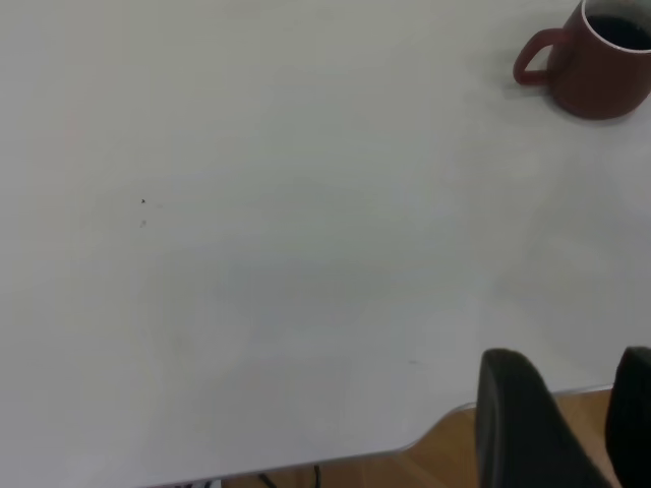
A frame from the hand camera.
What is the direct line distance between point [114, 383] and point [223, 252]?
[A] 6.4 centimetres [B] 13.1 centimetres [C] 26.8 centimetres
B
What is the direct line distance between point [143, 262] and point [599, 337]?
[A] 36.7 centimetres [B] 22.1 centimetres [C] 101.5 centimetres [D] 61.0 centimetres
A
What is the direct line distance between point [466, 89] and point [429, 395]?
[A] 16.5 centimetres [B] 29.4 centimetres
B
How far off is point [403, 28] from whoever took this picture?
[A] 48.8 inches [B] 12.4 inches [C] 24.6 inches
C
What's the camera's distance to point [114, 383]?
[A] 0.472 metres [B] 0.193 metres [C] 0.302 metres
A
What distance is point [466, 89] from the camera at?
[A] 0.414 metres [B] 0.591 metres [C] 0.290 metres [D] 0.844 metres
B
